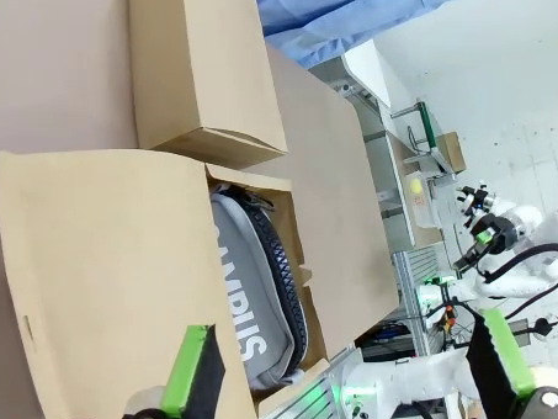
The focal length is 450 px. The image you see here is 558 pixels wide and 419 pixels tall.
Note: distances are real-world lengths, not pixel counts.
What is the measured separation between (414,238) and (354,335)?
4.298 feet

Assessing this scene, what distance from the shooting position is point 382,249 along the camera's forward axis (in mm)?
1159

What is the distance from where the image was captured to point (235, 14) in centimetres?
51.8

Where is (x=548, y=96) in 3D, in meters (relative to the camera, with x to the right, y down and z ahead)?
(2.012, -0.865, 2.863)

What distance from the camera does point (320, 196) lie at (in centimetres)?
86.7

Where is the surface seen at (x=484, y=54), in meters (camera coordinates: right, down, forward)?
(1.517, -1.170, 2.960)

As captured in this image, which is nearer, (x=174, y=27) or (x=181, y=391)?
(x=181, y=391)

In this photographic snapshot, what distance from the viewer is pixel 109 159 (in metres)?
0.32

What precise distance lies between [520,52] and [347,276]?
297.4 centimetres

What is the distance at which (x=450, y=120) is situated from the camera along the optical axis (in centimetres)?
323.3

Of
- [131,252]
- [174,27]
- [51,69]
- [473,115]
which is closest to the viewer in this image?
[131,252]

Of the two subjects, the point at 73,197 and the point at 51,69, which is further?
the point at 51,69

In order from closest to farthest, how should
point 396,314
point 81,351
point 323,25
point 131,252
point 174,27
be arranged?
point 81,351, point 131,252, point 174,27, point 323,25, point 396,314

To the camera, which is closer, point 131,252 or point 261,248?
point 131,252

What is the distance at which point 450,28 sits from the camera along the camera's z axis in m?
2.68

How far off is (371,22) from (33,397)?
82.7 centimetres

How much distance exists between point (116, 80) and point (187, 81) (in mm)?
86

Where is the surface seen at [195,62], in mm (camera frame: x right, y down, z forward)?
(-85, -146, 426)

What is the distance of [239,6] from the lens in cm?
53.1

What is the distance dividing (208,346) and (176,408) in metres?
0.03

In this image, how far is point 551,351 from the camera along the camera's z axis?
279.8 cm

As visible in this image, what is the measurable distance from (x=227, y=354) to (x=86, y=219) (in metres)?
0.16

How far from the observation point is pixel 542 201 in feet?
9.43
